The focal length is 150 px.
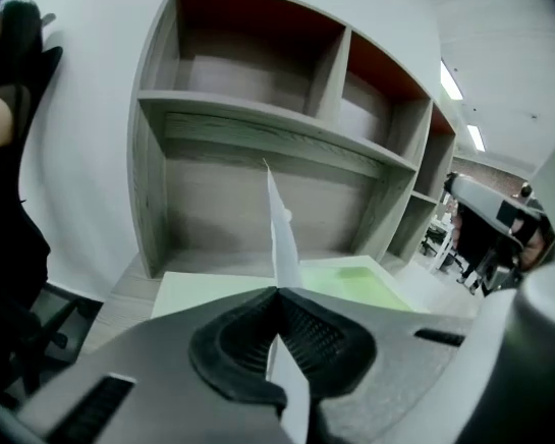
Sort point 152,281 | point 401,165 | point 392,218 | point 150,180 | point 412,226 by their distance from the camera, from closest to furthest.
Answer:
point 150,180
point 152,281
point 401,165
point 392,218
point 412,226

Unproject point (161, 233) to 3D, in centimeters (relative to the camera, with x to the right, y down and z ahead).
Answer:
(-27.3, 3.0, 31.3)

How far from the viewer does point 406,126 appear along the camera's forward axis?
12.90 inches

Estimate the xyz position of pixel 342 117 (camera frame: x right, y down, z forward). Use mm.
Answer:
(175, -278, 343)

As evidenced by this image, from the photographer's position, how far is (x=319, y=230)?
48.8cm

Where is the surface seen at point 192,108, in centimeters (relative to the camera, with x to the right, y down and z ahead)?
(-14.4, -19.2, 20.3)

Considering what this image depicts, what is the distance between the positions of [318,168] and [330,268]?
0.261m

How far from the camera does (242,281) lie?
319mm

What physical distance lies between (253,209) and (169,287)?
260mm

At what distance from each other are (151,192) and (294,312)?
32.2 centimetres

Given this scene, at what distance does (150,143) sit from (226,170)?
0.167 metres

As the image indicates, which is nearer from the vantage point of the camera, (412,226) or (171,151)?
(171,151)

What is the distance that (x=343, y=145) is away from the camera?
318 millimetres

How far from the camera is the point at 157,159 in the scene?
0.245 metres

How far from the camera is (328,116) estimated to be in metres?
0.225

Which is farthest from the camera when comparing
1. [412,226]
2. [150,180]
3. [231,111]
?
[412,226]

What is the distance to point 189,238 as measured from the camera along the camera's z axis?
0.382m

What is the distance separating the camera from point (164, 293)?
0.240 meters

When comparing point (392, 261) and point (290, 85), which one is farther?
point (392, 261)

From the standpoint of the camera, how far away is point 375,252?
458mm

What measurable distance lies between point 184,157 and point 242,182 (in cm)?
14.5

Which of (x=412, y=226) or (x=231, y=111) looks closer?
(x=231, y=111)

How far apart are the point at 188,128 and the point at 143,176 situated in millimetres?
138
